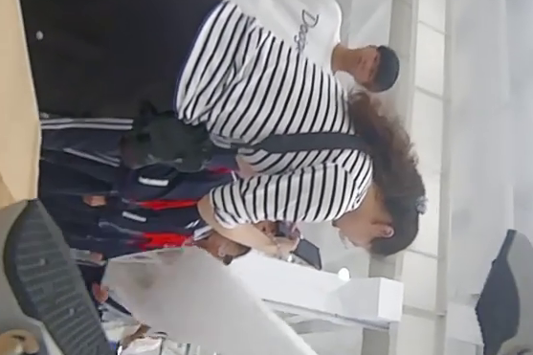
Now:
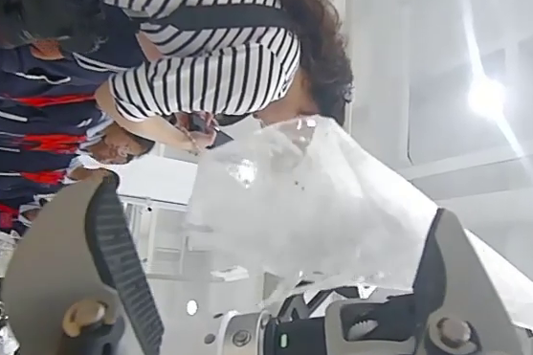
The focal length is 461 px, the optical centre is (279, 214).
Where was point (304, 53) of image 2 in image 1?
[376, 169]
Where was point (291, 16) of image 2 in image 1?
[364, 140]
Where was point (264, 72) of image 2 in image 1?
[339, 186]
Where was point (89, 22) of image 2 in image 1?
[198, 148]
